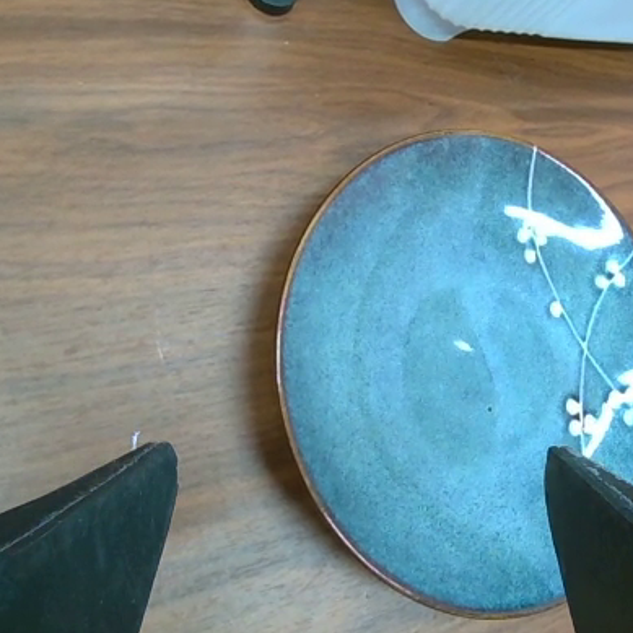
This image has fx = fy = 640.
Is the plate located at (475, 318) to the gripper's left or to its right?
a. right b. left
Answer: a. right
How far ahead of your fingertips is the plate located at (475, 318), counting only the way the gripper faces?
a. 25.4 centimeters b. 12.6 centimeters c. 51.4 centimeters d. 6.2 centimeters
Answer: b. 12.6 centimeters
